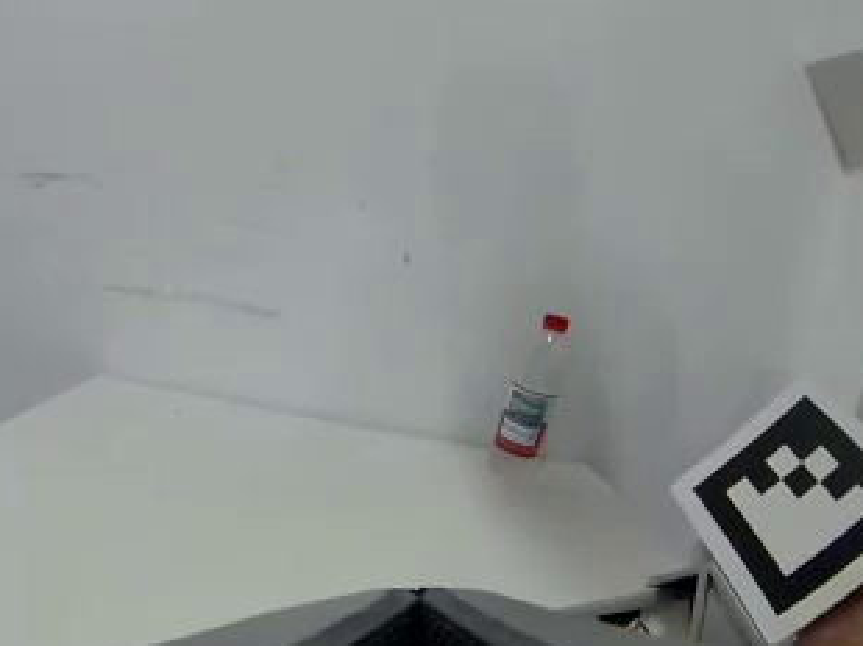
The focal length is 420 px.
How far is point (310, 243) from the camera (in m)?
0.584
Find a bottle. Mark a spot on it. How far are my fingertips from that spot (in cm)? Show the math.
Where the fingertips would meet: at (445, 562), depth ~ 11.0 cm
Bottle: at (530, 405), depth ~ 54.6 cm
Ahead = object depth - fingertip depth = 54.6 - 11.0 = 43.6 cm
Right of the fingertips ~ 14.3 cm
Down from the fingertips ~ -0.6 cm
Straight-line distance = sqrt(ahead**2 + right**2 + down**2) = sqrt(43.6**2 + 14.3**2 + (-0.6)**2) = 45.9 cm
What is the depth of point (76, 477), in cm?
34.2
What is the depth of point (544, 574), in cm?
38.6
